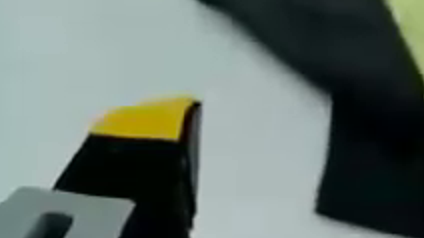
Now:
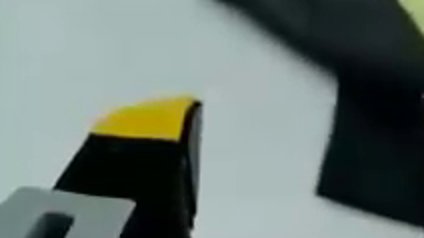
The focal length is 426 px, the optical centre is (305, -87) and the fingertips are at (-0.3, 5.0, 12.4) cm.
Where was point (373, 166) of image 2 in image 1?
[368, 185]
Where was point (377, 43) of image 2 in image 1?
[372, 60]
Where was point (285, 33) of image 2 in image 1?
[281, 51]
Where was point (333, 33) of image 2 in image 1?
[328, 51]
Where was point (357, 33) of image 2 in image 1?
[353, 50]
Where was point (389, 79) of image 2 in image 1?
[385, 97]
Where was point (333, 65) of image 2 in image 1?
[327, 84]
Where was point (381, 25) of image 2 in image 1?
[377, 41]
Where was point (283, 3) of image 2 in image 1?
[281, 20]
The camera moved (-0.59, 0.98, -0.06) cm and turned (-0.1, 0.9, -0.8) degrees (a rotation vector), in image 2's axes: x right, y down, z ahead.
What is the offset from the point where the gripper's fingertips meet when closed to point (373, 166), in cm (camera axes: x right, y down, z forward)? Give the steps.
Same point in image 1: (368, 185)
Lens distortion: too large to triangulate
Depth by eye ~ 18.2 cm
Right of the camera ~ 3.4 cm
Down from the camera ~ 12.5 cm
From the fingertips = (right, down, depth) - fingertips = (3.4, 12.5, 18.2) - (-0.3, 5.0, 12.4) = (3.7, 7.5, 5.8) cm
Would the fingertips close on that exact spot? no
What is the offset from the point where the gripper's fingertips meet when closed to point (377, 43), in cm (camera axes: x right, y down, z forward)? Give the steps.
Same point in image 1: (372, 60)
Lens distortion: too large to triangulate
Depth by eye ~ 23.7 cm
Right of the camera ~ 4.1 cm
Down from the camera ~ 7.5 cm
From the fingertips = (right, down, depth) - fingertips = (4.1, 7.5, 23.7) - (-0.3, 5.0, 12.4) = (4.4, 2.5, 11.3) cm
Would the fingertips close on that exact spot? no
